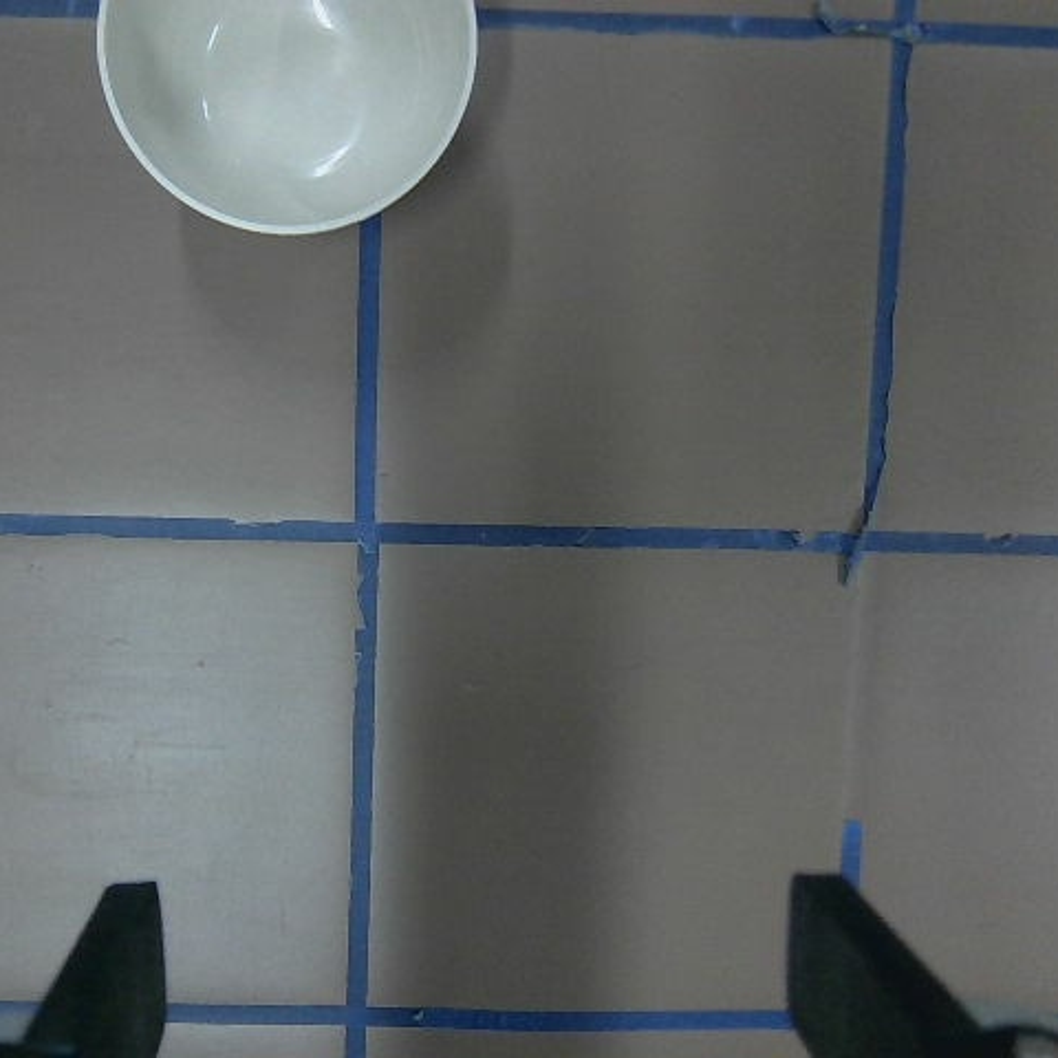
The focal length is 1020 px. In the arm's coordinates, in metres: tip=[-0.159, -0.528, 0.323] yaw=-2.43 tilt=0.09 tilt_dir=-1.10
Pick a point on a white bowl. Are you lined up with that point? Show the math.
White bowl: at (287, 115)
Where the gripper would land: (407, 634)
Error right in the image ≈ -0.051 m
Error up in the image ≈ 0.241 m
Image right, in the arm's axes = (cos(yaw), sin(yaw)) = (cos(-2.43), sin(-2.43)) = (-0.757, -0.653)
Image up, in the arm's axes = (-sin(yaw), cos(yaw)) = (0.653, -0.757)
Move = error right × image right + error up × image up = -0.051 × (-0.757, -0.653) + 0.241 × (0.653, -0.757) = (0.196, -0.149) m
Target = tip + move = (-0.159, -0.528) + (0.196, -0.149) = (0.037, -0.677) m
Length of the move = √(0.196² + (-0.149)²) = 0.246 m
Lined up (within 0.02 m)? 0.246 ≥ 0.02, so no
